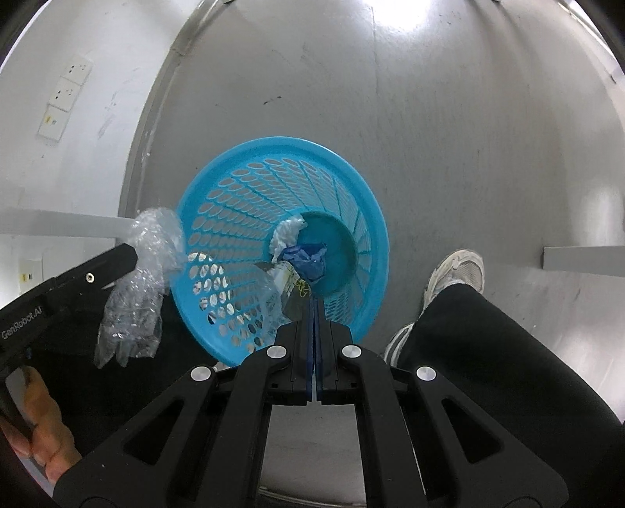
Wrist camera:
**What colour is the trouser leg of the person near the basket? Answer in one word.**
Black

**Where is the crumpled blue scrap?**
The crumpled blue scrap is in the round plastic basket.

**Is the surface at (435, 126) less than 200 mm from the camera? Return a boolean.**
False

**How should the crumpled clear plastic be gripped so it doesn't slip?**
Pinch a bunched-up part of the plastic firmly, since it is light and slippery.

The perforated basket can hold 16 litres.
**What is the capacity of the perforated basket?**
16 litres

